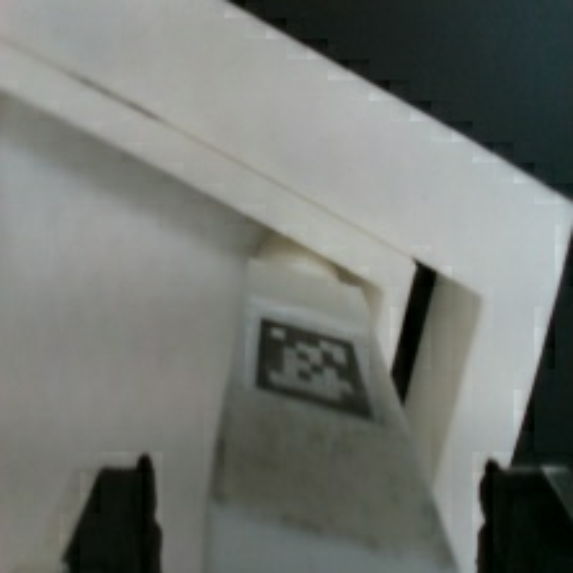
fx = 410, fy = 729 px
the point at <34, 114> depth estimate:
12.9 cm
farther from lens, the point at <292, 107> or the point at <60, 303>:
the point at <60, 303>
the point at <153, 125> observed depth:
10.5 cm
closer to viewer the point at <70, 305> vs the point at <231, 135>:
the point at <231, 135>
